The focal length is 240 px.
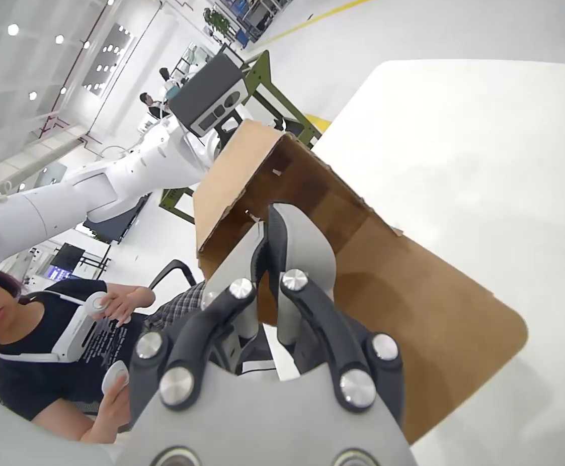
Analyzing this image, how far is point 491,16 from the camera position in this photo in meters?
1.018

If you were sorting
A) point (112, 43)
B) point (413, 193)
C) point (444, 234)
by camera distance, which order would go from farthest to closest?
point (112, 43), point (413, 193), point (444, 234)

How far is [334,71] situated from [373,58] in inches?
15.71

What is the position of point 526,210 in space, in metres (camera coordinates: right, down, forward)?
(0.263, -0.024, 0.242)

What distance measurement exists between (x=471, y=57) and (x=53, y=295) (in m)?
1.910

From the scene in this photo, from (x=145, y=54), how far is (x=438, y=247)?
231.39 inches

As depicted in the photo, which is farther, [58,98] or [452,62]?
[58,98]

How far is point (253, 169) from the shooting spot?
132 millimetres

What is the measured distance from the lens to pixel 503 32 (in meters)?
0.949

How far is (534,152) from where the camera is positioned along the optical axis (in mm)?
251

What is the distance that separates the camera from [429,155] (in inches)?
13.98

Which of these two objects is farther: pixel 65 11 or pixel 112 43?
pixel 112 43

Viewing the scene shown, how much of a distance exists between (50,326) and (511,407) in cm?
90.7

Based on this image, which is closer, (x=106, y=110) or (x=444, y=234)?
(x=444, y=234)

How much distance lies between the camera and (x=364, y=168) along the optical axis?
44.7 centimetres

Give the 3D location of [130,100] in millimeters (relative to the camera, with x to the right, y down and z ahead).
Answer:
(-2992, -2597, 4373)

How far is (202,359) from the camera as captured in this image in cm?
6.5

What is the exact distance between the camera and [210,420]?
5.5 cm

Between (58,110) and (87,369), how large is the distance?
5988 mm

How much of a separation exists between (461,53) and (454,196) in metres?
1.358

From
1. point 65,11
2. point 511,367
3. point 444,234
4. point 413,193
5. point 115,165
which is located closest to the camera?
point 511,367

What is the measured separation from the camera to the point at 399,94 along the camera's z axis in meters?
0.450

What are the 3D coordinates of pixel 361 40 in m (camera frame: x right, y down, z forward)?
(0.639, -1.565, 1.795)
